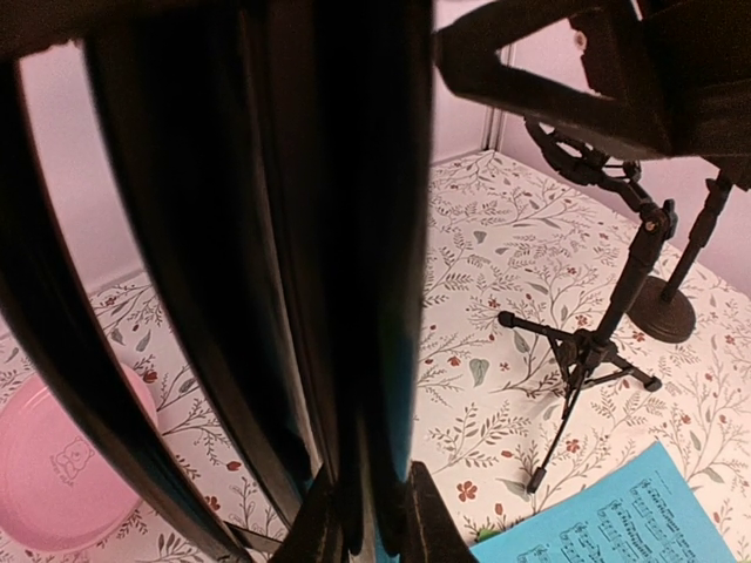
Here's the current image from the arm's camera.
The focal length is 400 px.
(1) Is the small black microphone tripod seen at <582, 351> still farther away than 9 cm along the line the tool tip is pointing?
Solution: Yes.
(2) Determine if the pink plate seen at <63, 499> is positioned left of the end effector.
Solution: Yes.
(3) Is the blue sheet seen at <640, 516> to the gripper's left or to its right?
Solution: Right.
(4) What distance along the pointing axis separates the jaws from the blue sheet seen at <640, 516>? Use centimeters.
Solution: Roughly 6.7 cm.
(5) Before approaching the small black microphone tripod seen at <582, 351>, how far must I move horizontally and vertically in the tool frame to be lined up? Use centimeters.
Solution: It's 17.0 cm to the right and 9.3 cm down in the gripper's frame.
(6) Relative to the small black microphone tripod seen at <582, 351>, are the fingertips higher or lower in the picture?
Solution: In the picture, the fingertips appear lower than the small black microphone tripod seen at <582, 351>.
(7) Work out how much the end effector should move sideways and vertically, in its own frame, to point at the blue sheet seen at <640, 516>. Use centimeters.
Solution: The alignment correction needed for the blue sheet seen at <640, 516> in the end effector's frame is 21.9 cm to the right and 19.2 cm down.
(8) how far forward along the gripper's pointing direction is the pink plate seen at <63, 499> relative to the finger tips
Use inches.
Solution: 2.6 in or so.
